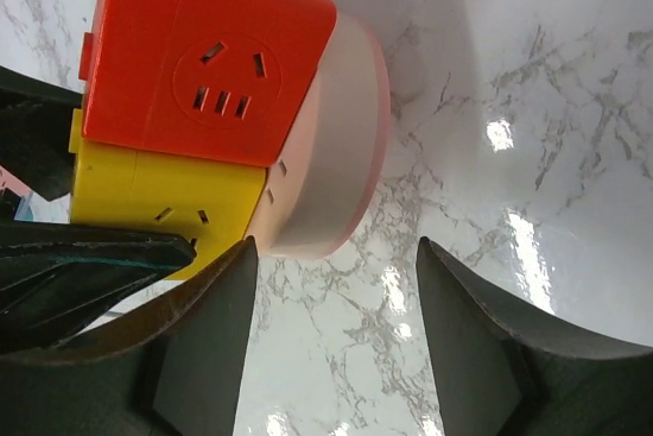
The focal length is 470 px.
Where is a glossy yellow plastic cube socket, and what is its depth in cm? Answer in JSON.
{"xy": [200, 200], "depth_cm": 15.4}
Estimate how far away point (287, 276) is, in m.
0.265
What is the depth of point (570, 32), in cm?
14.6
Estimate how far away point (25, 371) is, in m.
0.043
